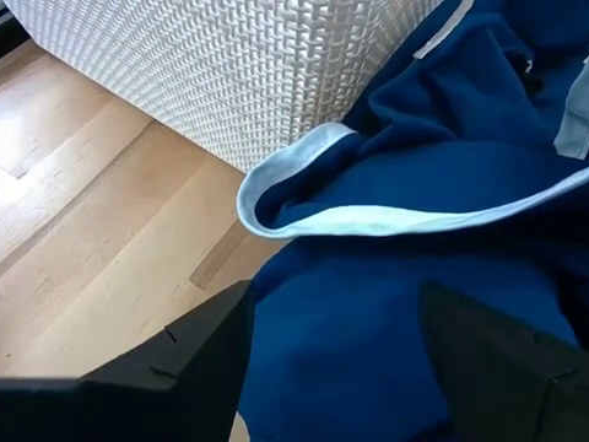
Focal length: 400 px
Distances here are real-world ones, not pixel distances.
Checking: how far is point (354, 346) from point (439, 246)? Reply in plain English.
The real-world distance between point (354, 346) and point (439, 246) is approximately 4 cm.
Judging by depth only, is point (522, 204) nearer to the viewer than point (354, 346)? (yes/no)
yes
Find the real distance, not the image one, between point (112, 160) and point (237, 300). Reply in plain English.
Point (112, 160) and point (237, 300) are 22 cm apart.
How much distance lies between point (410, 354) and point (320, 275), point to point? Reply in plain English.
Straight-line distance, point (410, 354) to point (320, 275): 4 cm.
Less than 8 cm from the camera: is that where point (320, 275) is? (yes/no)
no
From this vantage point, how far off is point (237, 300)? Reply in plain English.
The depth of point (237, 300) is 9 cm.
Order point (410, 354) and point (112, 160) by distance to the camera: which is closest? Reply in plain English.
When point (410, 354) and point (112, 160) are compared by distance to the camera, the closer is point (410, 354).
